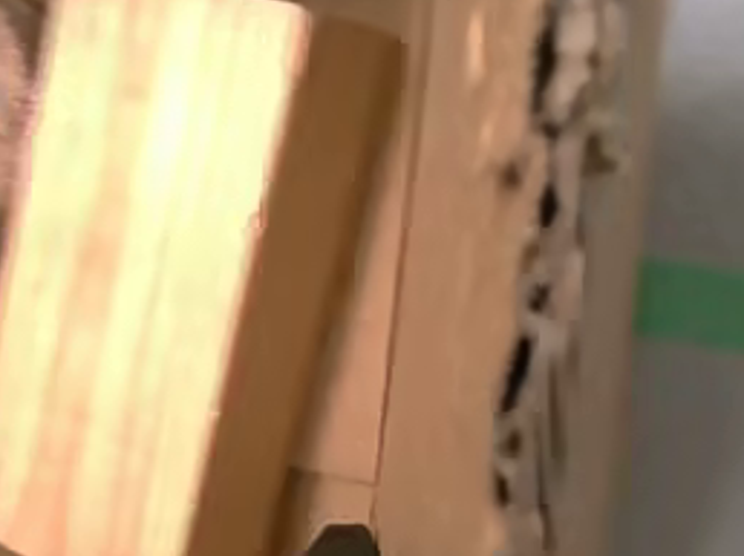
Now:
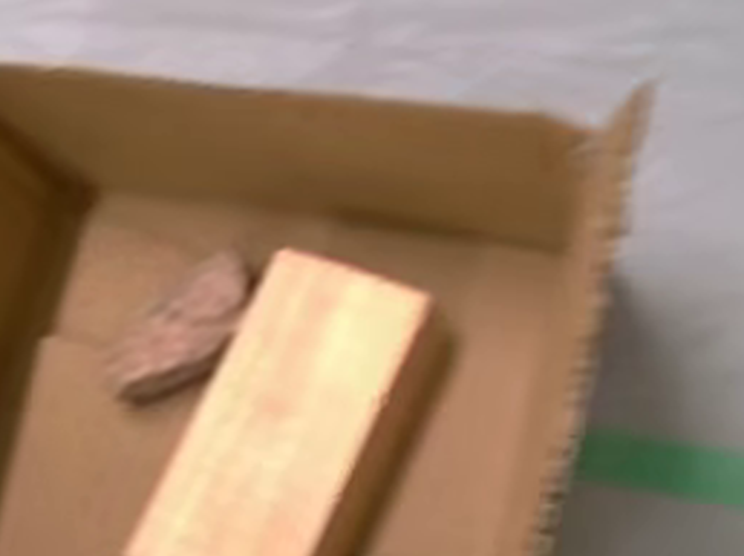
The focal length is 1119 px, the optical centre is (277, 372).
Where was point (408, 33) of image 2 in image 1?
out of view
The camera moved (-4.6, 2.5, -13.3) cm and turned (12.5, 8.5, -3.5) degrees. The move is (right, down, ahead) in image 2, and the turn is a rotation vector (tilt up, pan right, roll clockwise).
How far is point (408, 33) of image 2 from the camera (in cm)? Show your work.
In image 1: out of view, so can't triangulate
Estimated depth ≈ 45.4 cm
